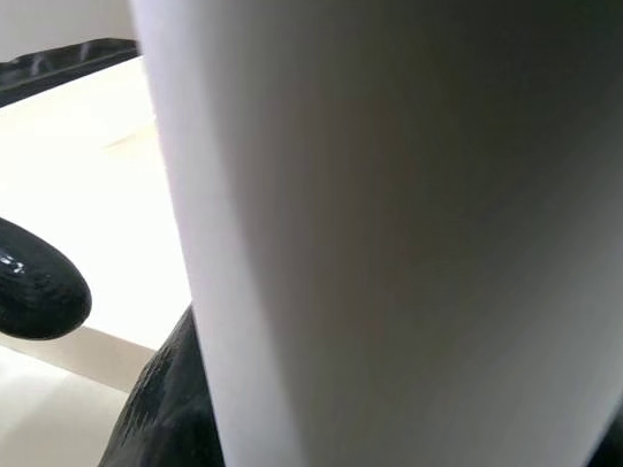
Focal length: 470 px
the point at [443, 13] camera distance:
0.035 m
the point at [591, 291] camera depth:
0.048 m
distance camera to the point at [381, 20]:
0.035 m
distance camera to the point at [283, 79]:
0.038 m
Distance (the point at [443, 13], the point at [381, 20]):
0.005 m
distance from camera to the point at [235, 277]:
0.050 m
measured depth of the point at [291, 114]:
0.040 m
